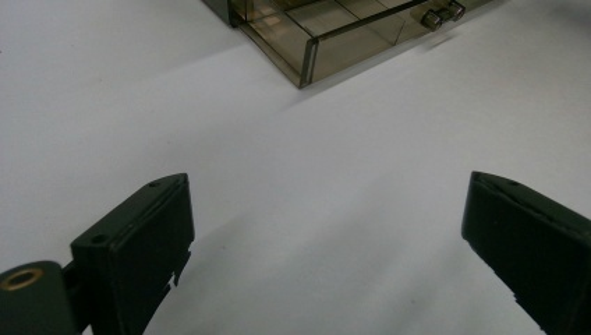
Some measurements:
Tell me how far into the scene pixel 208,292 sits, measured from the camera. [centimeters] 10.7 centimeters
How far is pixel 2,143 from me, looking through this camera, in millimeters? 134 millimeters
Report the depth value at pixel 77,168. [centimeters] 13.0 centimeters
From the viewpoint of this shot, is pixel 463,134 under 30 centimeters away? yes
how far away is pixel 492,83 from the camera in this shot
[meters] 0.190 meters
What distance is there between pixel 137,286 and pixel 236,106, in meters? 0.111 meters
